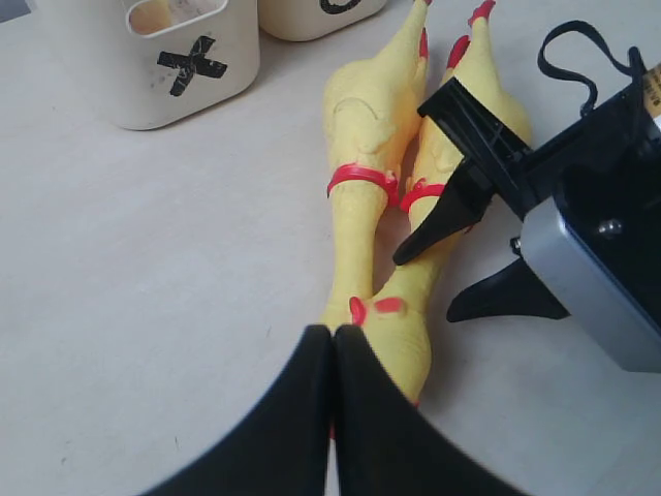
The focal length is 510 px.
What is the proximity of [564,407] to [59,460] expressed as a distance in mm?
298

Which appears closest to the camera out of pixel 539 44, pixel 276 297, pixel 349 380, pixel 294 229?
pixel 349 380

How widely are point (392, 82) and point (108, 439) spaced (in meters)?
0.293

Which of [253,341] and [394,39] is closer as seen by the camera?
[253,341]

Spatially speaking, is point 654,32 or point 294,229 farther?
point 654,32

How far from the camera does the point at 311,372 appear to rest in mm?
92

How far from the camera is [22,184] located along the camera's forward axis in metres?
0.413

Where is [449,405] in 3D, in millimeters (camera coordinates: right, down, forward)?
(73, 110, 312)

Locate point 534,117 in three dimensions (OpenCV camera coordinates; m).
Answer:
(0.187, -0.098, 0.468)

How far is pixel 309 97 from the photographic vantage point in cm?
48.2

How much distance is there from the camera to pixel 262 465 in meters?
0.064

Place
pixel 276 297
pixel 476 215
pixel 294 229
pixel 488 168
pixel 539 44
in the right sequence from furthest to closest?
pixel 539 44 > pixel 294 229 > pixel 276 297 > pixel 476 215 > pixel 488 168

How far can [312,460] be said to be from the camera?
0.067 meters

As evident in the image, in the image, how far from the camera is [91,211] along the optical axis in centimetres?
39.8

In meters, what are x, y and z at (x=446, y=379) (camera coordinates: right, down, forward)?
(0.074, 0.098, 0.321)

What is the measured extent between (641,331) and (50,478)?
304mm

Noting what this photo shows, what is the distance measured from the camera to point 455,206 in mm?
274

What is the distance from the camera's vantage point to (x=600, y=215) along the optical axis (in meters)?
0.186

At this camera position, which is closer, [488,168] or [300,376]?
[300,376]

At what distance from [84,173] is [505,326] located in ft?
1.139

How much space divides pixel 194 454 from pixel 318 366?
23.9 centimetres

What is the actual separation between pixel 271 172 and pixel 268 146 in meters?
0.031

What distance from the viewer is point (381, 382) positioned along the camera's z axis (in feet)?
0.291
